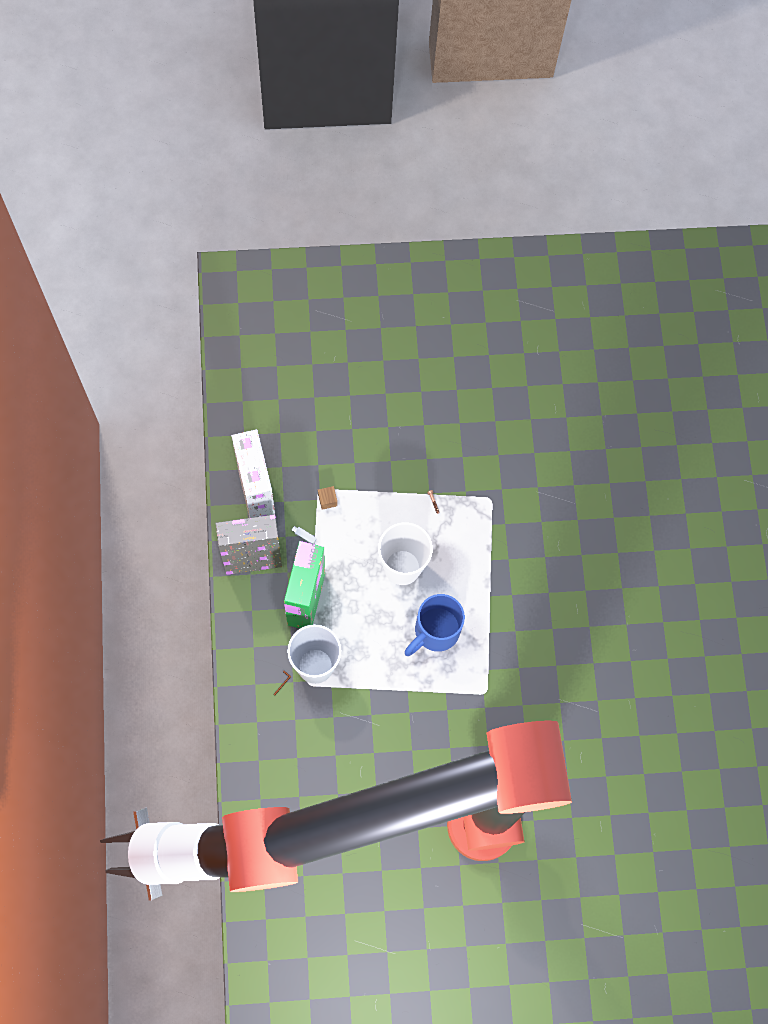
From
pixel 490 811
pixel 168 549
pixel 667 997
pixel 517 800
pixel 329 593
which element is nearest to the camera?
pixel 517 800

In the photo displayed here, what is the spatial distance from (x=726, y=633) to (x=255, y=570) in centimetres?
72.6

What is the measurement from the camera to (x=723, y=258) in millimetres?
2516

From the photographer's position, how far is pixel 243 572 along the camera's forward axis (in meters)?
2.335

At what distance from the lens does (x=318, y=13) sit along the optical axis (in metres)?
3.052

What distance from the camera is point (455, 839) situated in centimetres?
219.3

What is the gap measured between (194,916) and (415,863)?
0.883 m

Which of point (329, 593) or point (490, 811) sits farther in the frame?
point (329, 593)

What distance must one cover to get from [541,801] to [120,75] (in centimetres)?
243.8

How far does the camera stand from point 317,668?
2289mm

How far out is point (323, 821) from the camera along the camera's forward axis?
5.525 ft

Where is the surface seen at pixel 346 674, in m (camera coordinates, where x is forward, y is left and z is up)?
(2.292, 0.056, -0.244)

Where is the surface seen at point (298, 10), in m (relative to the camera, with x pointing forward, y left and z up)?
(3.038, 0.170, 0.998)

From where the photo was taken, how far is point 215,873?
69.40 inches

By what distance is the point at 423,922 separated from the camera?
7.190ft

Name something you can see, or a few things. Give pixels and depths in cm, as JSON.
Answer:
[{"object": "cube", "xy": [327, 498], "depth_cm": 234.6}, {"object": "box", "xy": [305, 585], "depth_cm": 216.8}]

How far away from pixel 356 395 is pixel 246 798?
2.144ft

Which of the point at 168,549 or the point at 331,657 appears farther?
the point at 168,549
